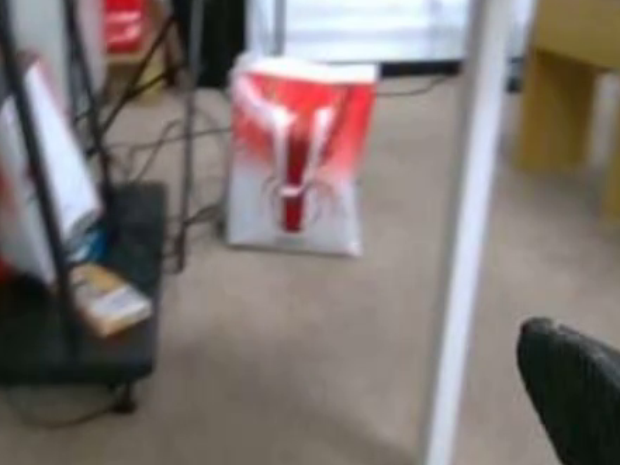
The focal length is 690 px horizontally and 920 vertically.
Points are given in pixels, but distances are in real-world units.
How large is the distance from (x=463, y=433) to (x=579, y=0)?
111.1 cm

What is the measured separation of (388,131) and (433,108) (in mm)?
327

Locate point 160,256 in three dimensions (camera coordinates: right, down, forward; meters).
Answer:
(-0.285, 0.034, 1.280)

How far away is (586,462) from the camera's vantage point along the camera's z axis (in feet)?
0.371

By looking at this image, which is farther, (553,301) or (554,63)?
(554,63)

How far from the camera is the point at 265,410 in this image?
3.447 ft

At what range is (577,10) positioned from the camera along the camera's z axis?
1855 mm

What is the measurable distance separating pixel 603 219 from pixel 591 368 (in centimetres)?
179.3

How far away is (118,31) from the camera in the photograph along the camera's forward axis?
236.1 centimetres

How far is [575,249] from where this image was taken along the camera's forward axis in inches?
63.63

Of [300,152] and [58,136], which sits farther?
[300,152]

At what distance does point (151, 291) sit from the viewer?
1162 millimetres

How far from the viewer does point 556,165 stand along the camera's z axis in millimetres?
2088

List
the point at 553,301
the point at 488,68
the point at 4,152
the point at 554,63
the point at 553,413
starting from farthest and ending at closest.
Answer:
the point at 554,63 > the point at 553,301 > the point at 4,152 > the point at 488,68 > the point at 553,413

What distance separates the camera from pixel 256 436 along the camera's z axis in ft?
3.273

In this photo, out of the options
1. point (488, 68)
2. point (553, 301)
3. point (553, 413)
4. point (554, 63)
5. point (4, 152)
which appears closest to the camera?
point (553, 413)

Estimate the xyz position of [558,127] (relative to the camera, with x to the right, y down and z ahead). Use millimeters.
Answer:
(669, -212, 2064)

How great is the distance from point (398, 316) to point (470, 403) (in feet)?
0.816

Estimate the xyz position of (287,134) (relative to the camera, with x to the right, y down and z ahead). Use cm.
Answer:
(-5.2, -15.0, 143.6)

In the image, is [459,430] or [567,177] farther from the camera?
[567,177]

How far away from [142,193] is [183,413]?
60.7 centimetres

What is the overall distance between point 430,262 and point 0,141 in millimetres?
926

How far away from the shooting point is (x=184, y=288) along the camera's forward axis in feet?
4.427
